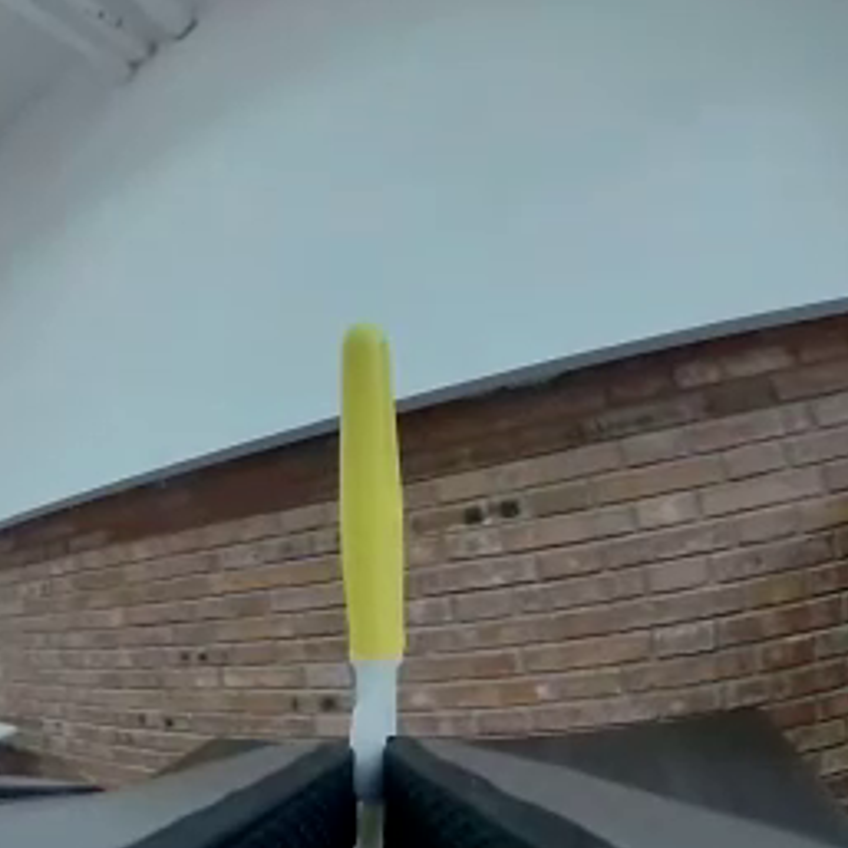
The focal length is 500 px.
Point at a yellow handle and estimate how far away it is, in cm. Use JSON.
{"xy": [371, 499], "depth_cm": 11.7}
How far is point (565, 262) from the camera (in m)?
0.764
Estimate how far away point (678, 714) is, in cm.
79.7
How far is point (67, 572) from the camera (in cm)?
134.7
